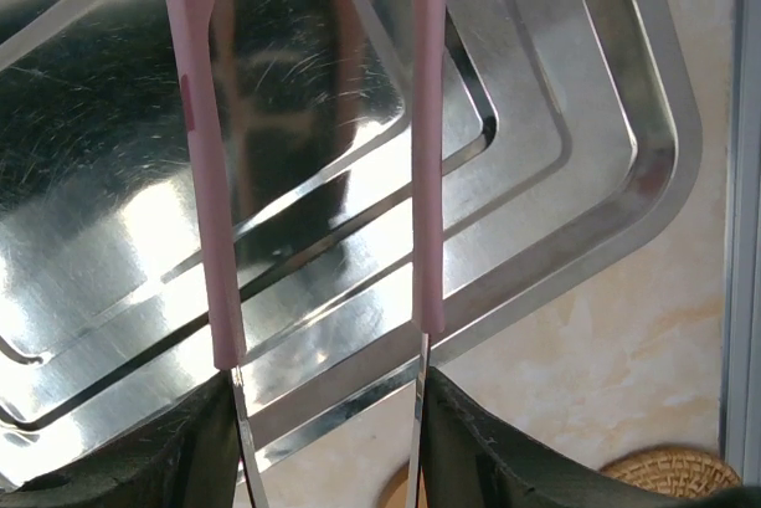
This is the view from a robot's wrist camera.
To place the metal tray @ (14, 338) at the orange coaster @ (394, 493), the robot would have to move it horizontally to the right in the image.
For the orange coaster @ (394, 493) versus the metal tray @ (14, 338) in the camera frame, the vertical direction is down.
